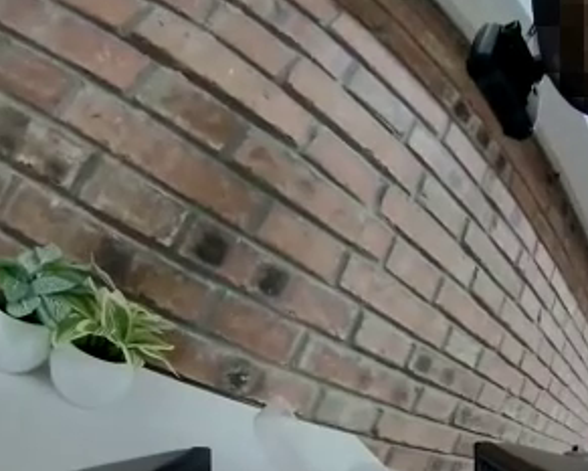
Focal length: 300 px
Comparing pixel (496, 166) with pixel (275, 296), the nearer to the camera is pixel (275, 296).
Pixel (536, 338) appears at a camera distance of 562 mm.
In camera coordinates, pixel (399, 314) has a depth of 412 mm.
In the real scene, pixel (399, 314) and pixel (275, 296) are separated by 189 mm, point to point.
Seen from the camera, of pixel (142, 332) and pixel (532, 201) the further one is pixel (532, 201).
